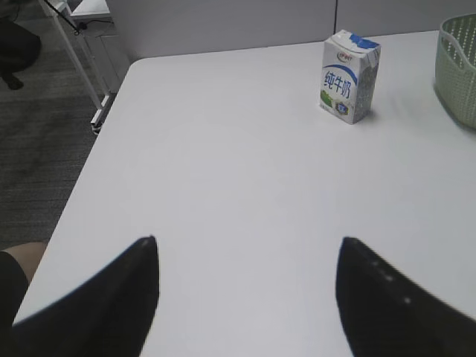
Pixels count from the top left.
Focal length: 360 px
Operator: What's the lateral misalignment of the basket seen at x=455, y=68 relative to the jaws (inches)?
Robot: right: 10.0
Operator: For the TCP to reach the carton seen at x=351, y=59, what translation is needed in the TCP frame (inches)?
Robot: right: 5.0 / up: 1.4 / forward: 13.5
Operator: Does the hand have to go higher or lower in its camera image to point at the basket?
Robot: up
